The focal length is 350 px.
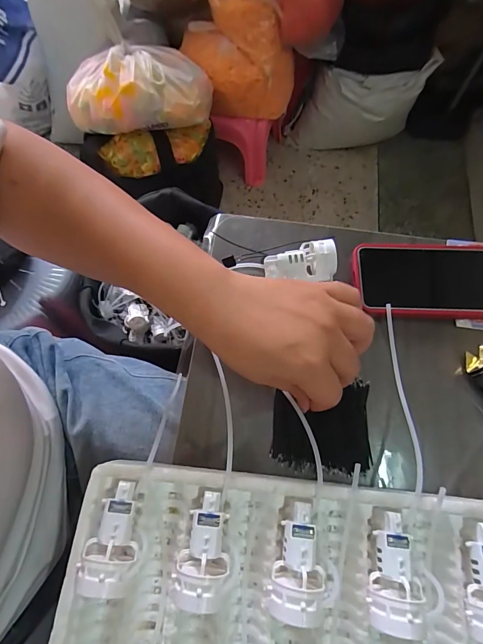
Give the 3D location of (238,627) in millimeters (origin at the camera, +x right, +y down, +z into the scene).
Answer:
(-2, 222, 255)

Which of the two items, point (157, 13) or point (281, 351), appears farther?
point (157, 13)

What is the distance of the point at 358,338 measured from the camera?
269 millimetres

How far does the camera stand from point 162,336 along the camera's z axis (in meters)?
0.747

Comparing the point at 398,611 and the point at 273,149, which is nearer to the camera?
the point at 398,611

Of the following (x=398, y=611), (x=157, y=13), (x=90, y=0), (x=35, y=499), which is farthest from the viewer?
(x=157, y=13)

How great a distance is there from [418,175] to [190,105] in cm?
94.4

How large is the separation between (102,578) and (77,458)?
0.543 feet

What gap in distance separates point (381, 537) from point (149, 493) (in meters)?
0.170

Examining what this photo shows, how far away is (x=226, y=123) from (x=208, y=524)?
1.252 meters

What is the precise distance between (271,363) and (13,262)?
2.074 ft

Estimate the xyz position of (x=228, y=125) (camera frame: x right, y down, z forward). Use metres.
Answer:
(-0.043, -0.673, 1.201)

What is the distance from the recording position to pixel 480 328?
0.343 meters

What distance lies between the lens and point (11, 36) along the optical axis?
1.127 metres

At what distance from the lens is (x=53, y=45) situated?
1173 millimetres

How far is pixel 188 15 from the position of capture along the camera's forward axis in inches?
45.01

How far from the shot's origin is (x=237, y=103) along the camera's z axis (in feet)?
3.680

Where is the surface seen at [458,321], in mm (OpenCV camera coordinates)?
(212, -1, 343)

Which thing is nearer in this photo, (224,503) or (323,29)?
(224,503)

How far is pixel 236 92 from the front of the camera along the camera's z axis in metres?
1.085

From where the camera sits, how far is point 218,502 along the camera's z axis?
255mm

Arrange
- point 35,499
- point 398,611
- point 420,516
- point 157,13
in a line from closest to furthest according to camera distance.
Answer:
point 398,611
point 420,516
point 35,499
point 157,13

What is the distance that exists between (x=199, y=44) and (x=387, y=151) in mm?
781
